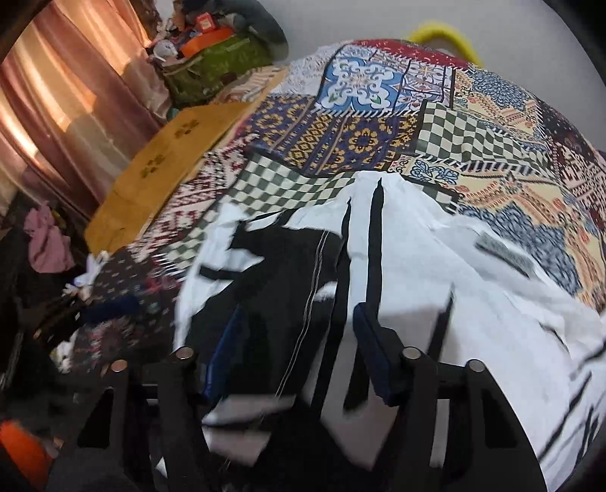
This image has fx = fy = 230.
Is the separation between the surface at 122,254 and the camera under 0.5 metres? yes
How far does the surface at 130,246 lie from the point of view of this shot in meters? Leave out the unit. 0.259
Guess how far the surface at 185,245 is from the lens. Give it in meters. Leave out the unit. 0.256
Between the surface at 464,86 and the surface at 480,150, which is nearer the lens? surface at 480,150
Distance of the surface at 221,303 from the lens in meters? Leave out the unit. 0.132
Need depth of the surface at 174,232 from the camera. Give it in meters. Leave out the unit. 0.277
Based on this photo, what's the distance between the surface at 480,150 and the surface at 464,86 in meters? Leave out the unit. 0.176
Give me the direct distance from the surface at 221,303 to the surface at 185,245. Give it in meters. Leave out the unit. 0.157
